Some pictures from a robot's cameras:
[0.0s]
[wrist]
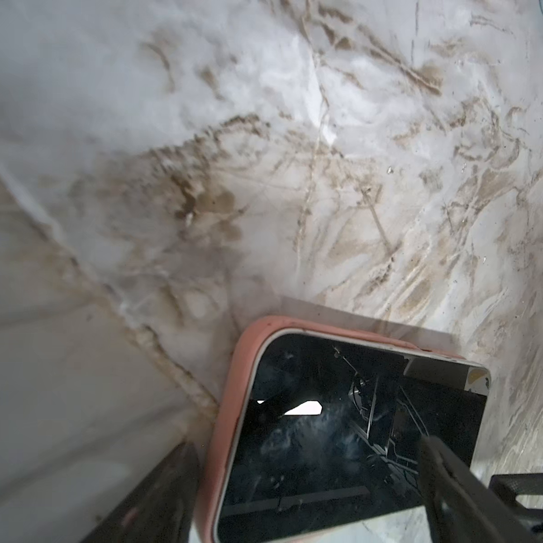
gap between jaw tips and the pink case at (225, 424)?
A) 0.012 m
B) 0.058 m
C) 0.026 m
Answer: C
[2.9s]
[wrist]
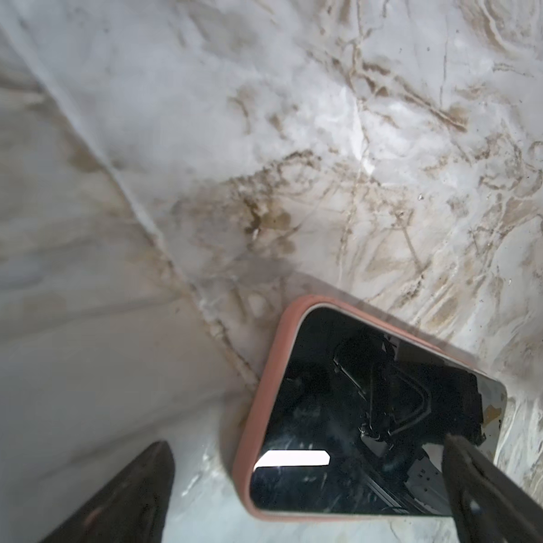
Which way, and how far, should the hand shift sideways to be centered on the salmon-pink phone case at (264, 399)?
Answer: 0.013 m to the left
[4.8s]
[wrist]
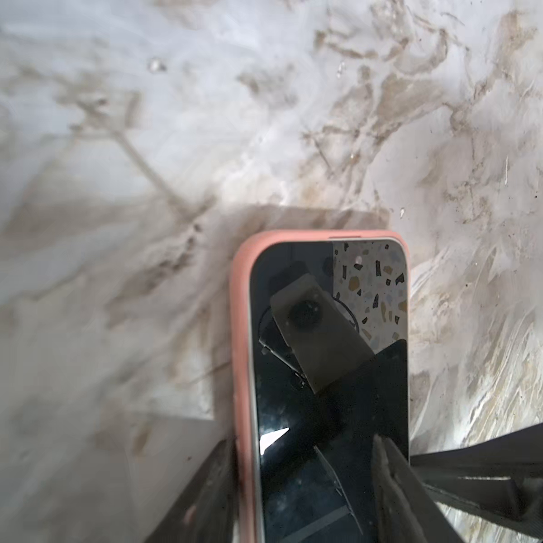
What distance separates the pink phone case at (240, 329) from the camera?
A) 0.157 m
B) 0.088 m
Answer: B
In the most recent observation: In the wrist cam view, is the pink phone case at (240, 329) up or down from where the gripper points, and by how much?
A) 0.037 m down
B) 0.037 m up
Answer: B
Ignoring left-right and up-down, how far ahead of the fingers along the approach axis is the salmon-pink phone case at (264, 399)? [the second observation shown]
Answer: 0.015 m
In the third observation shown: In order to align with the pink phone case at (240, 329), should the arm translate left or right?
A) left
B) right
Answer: A
